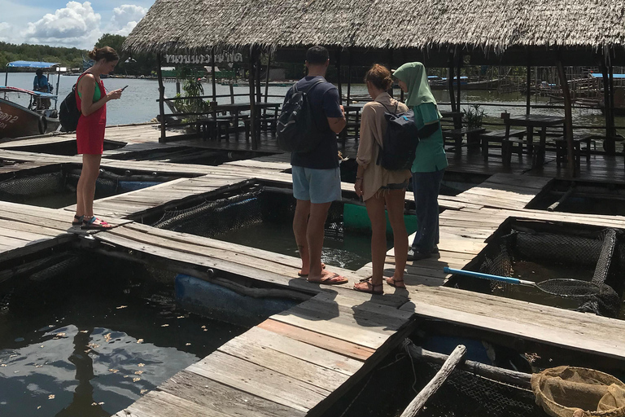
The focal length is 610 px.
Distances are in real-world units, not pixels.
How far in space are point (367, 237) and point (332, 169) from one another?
369cm

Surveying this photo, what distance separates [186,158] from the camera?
11.8 m

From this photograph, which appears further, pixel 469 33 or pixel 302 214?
pixel 469 33

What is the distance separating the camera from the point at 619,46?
8289 millimetres

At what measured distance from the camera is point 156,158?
11625 millimetres

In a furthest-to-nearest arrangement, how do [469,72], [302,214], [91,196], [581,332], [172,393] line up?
[469,72]
[91,196]
[302,214]
[581,332]
[172,393]

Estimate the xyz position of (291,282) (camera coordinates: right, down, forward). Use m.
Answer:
(-0.15, 0.55, 4.56)

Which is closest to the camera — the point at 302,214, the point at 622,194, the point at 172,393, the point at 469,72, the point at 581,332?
the point at 172,393

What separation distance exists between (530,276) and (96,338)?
4.18 m

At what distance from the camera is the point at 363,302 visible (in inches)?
164

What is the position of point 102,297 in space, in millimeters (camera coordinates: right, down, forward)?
(-1977, 841, 5789)

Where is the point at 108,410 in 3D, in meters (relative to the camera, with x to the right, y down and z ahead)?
(-1.29, 1.28, 3.89)

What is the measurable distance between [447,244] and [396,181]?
1.70 m

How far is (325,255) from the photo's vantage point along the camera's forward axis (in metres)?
7.12

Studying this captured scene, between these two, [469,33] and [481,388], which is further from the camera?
[469,33]

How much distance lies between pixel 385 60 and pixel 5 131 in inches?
361

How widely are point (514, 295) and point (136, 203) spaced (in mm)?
4252

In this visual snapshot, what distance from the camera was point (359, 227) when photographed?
7871 mm

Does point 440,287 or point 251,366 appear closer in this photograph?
point 251,366

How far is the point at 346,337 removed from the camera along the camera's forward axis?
3.66 metres

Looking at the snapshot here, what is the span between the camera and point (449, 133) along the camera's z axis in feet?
33.7

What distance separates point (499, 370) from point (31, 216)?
5.11 meters

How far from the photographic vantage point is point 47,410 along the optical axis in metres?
3.89
